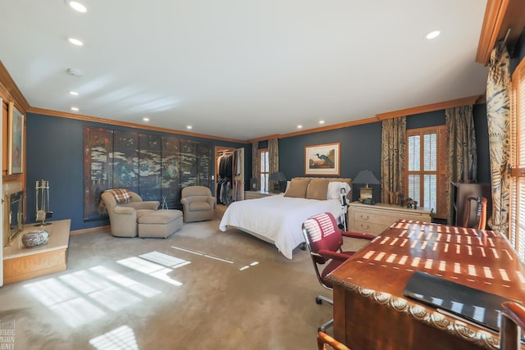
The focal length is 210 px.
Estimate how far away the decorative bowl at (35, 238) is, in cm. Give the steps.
Edge pixels: (21, 241), (49, 235)
True size ≈ 36.6 cm
Apparent size = sqrt((49 - 21)^2 + (241 - 235)^2) = 29 px
Distance from the camera = focal length * true size / apparent size = 210 * 36.6 / 29 = 265.0 cm
